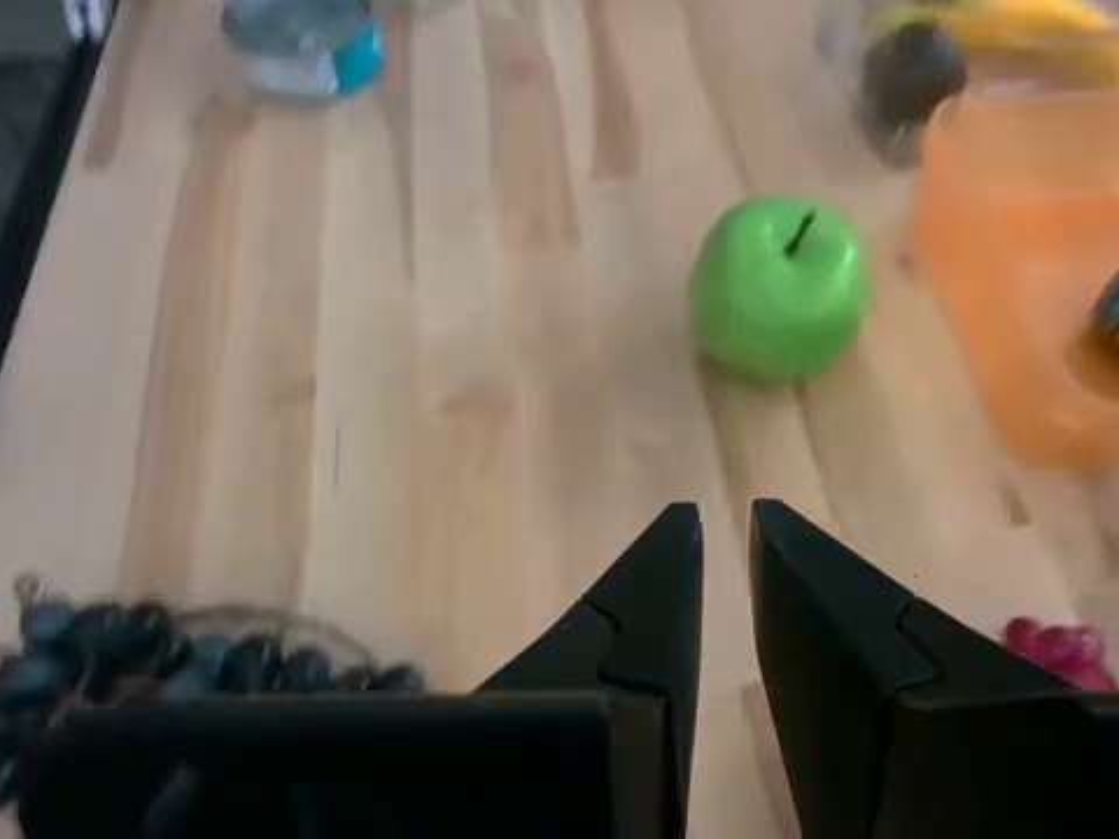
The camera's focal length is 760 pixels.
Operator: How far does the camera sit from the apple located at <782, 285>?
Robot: 31.0 cm
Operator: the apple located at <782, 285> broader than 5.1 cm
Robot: Yep
